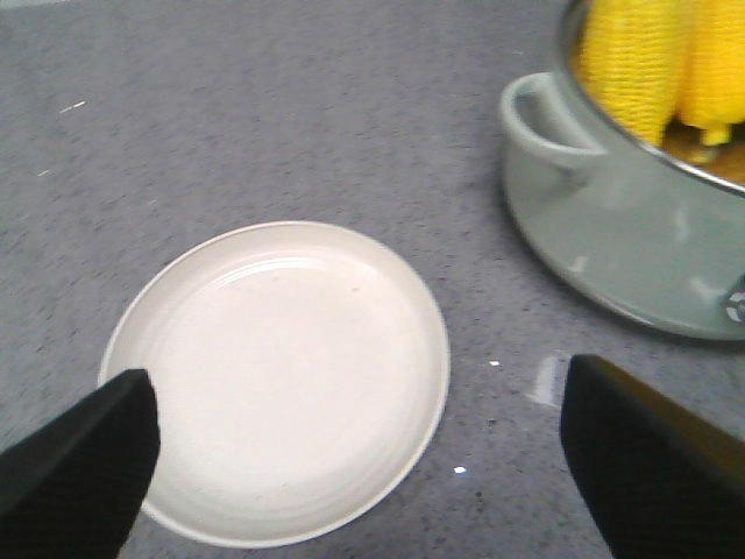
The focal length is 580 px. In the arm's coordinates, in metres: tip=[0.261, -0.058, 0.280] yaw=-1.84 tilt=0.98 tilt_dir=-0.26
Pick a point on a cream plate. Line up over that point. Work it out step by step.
Cream plate: at (291, 340)
Going straight down, the gripper lands at: (350, 553)
Gap right in the image ~ -0.037 m
Gap up in the image ~ 0.114 m
Image right, in the arm's axes = (cos(yaw), sin(yaw)) = (cos(-1.84), sin(-1.84)) = (-0.266, -0.964)
Image up, in the arm's axes = (-sin(yaw), cos(yaw)) = (0.964, -0.266)
Move = gap right * image right + gap up * image up = -0.037 * (-0.266, -0.964) + 0.114 * (0.964, -0.266) = (0.120, 0.005) m
Goal = tip + move = (0.261, -0.058) + (0.120, 0.005) = (0.381, -0.053) m
Distance to move = sqrt(0.120**2 + 0.005**2) = 0.120 m
Lined up already (within 0.02 m)? 0.120 >= 0.02, so no
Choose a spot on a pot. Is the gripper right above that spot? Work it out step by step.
Pot: at (640, 227)
Going straight down, the gripper lands at: (350, 553)
Gap right in the image ~ 0.152 m
Gap up in the image ~ 0.144 m
Image right, in the arm's axes = (cos(yaw), sin(yaw)) = (cos(-1.84), sin(-1.84)) = (-0.266, -0.964)
Image up, in the arm's axes = (-sin(yaw), cos(yaw)) = (0.964, -0.266)
Move = gap right * image right + gap up * image up = 0.152 * (-0.266, -0.964) + 0.144 * (0.964, -0.266) = (0.098, -0.185) m
Goal = tip + move = (0.261, -0.058) + (0.098, -0.185) = (0.359, -0.243) m
Distance to move = sqrt(0.098**2 + (-0.185)**2) = 0.209 m
Lined up (within 0.02 m)? 0.209 >= 0.02, so no
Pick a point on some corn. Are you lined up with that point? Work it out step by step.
Corn: at (712, 98)
Going straight down, the gripper lands at: (350, 553)
Gap right in the image ~ 0.225 m
Gap up in the image ~ 0.245 m
Image right, in the arm's axes = (cos(yaw), sin(yaw)) = (cos(-1.84), sin(-1.84)) = (-0.266, -0.964)
Image up, in the arm's axes = (-sin(yaw), cos(yaw)) = (0.964, -0.266)
Move = gap right * image right + gap up * image up = 0.225 * (-0.266, -0.964) + 0.245 * (0.964, -0.266) = (0.176, -0.282) m
Goal = tip + move = (0.261, -0.058) + (0.176, -0.282) = (0.437, -0.340) m
Distance to move = sqrt(0.176**2 + (-0.282)**2) = 0.332 m
Lined up (within 0.02 m)? 0.332 >= 0.02, so no
